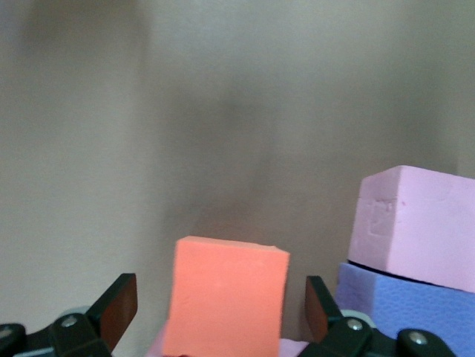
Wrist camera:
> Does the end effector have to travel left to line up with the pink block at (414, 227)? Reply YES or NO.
NO.
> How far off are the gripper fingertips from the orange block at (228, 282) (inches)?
1.3 inches.
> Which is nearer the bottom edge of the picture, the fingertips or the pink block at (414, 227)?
The fingertips.
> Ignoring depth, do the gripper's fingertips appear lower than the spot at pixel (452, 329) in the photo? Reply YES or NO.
NO.
